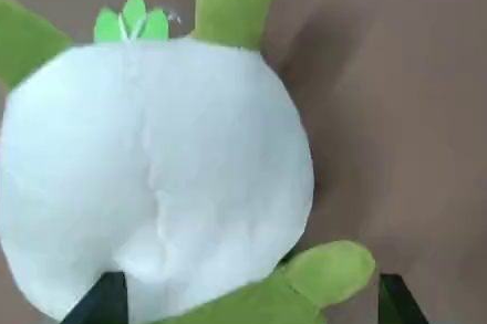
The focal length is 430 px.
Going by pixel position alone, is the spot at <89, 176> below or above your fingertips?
Above.
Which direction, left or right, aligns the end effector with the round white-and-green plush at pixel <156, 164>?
Left.
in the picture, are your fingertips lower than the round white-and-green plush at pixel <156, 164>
Yes.
